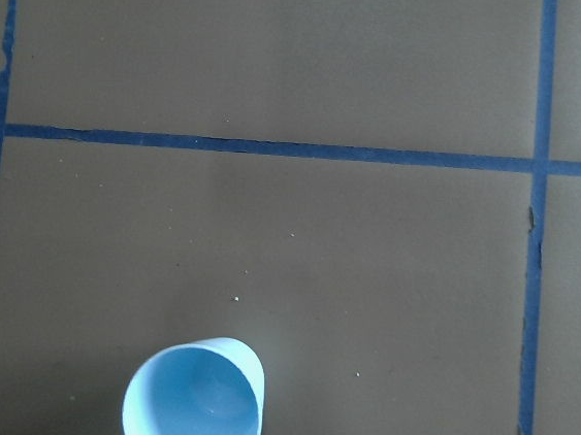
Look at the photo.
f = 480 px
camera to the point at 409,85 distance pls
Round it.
Around 0.34 meters.

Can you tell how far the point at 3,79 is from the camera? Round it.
Around 0.37 meters.

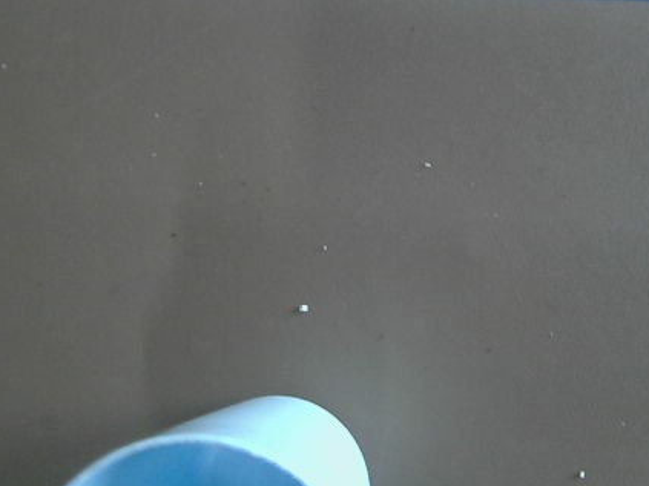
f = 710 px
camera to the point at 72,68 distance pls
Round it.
Around 0.24 meters.

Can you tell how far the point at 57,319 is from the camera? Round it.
Around 0.24 meters.

